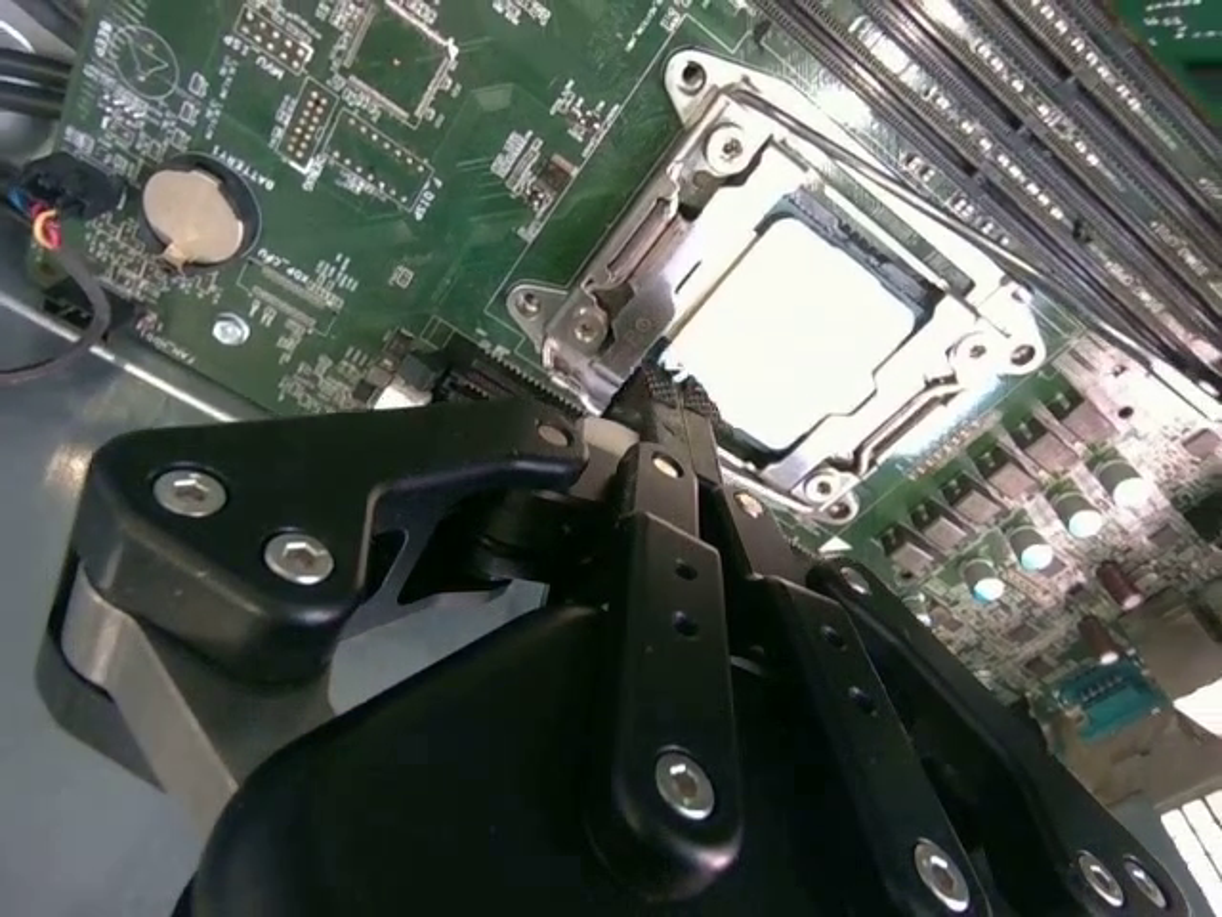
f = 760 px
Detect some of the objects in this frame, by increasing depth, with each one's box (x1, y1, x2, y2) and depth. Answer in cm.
black cable connector: [13, 151, 126, 220], 14.4 cm
green motherboard: [59, 0, 1222, 695], 15.0 cm
black memory slot: [859, 0, 1216, 340], 15.3 cm
black memory slot: [756, 0, 1165, 340], 15.8 cm
silver cylindrical capacitor: [1094, 460, 1157, 508], 17.6 cm
silver cylindrical capacitor: [1052, 491, 1104, 539], 18.1 cm
silver cylindrical capacitor: [1008, 525, 1056, 571], 18.9 cm
silver cylindrical capacitor: [962, 558, 1006, 602], 19.7 cm
silver cylindrical capacitor: [1096, 562, 1144, 611], 19.7 cm
silver cylindrical capacitor: [1077, 613, 1123, 665], 20.8 cm

